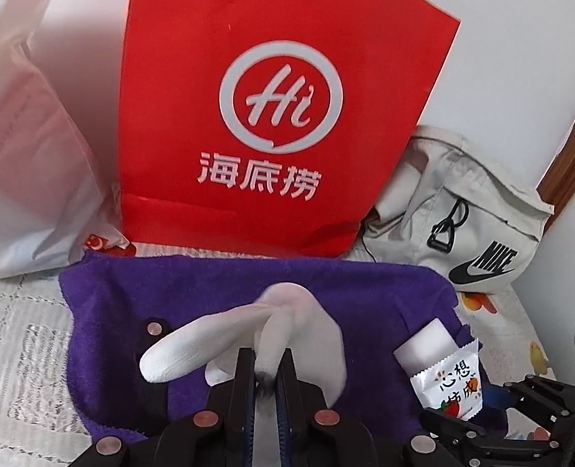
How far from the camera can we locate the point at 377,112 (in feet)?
0.719

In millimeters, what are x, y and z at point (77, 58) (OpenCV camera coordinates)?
(-199, -185, 221)

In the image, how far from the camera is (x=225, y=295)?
0.782 feet

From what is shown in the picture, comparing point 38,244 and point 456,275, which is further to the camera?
point 456,275

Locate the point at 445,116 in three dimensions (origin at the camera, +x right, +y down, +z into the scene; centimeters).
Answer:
(22.0, -17.0, 37.5)

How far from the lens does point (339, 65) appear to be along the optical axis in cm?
19.1

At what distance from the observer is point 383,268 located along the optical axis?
0.302 meters

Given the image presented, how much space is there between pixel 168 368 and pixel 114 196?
0.207m

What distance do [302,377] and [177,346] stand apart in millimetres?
58

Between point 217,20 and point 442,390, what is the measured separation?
0.960ft

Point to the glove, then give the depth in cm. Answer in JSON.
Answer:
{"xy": [217, 340], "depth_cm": 11.6}

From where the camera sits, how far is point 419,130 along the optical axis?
28.9 centimetres

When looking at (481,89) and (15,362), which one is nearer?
(15,362)

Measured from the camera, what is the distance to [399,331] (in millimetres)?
287

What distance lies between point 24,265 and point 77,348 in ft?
0.303

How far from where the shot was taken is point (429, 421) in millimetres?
177

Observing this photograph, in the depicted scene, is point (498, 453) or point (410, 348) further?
point (410, 348)

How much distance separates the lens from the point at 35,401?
5.22 inches

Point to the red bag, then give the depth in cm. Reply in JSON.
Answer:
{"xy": [268, 94], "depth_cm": 19.8}
